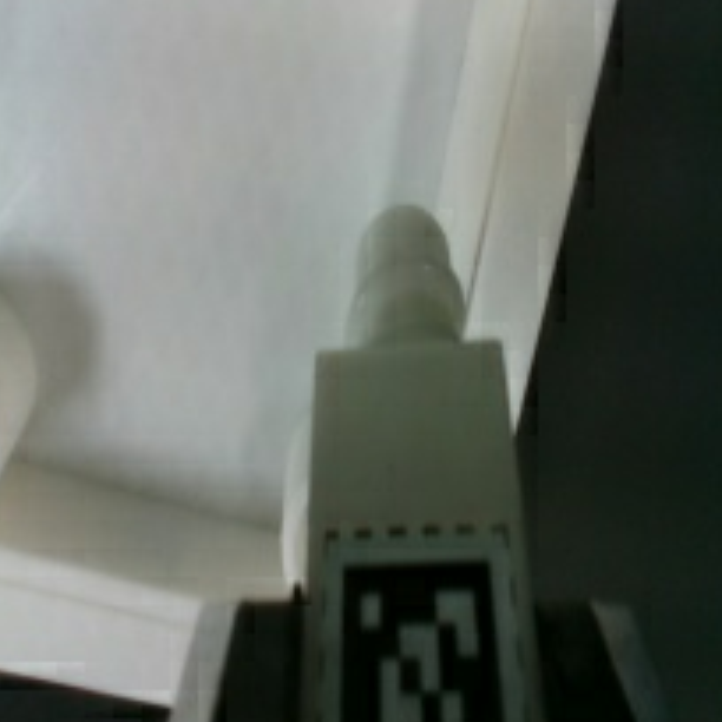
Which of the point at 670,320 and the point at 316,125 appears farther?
the point at 670,320

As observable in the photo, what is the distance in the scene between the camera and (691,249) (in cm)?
18.1

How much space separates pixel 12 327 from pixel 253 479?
0.076 meters

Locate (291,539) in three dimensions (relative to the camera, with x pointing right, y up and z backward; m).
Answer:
(-0.020, -0.030, -0.167)

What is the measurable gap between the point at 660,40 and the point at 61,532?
197 mm

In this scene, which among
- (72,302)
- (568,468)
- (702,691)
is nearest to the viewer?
(72,302)

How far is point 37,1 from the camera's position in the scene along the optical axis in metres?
0.151

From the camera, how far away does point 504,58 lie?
14.2cm

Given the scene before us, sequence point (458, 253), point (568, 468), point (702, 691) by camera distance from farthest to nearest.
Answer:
point (702, 691) → point (568, 468) → point (458, 253)

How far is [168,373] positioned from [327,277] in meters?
0.055

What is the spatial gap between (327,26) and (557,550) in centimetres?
13.9

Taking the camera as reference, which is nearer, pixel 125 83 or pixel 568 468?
pixel 125 83

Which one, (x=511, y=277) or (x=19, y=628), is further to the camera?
(x=19, y=628)

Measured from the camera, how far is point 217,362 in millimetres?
182

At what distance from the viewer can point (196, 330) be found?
0.587 feet

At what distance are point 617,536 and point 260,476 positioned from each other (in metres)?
0.135

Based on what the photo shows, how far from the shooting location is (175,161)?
0.164 meters

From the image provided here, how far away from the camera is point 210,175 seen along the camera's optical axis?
0.166 metres

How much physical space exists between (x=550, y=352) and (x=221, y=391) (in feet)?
0.365

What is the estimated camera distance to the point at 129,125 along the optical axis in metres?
0.161

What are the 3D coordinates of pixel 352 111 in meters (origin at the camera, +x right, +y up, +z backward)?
(-0.003, 0.041, -0.163)

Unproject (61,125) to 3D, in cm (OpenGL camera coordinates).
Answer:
(-8.4, 3.7, -16.0)

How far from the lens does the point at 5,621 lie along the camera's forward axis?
17.3 centimetres
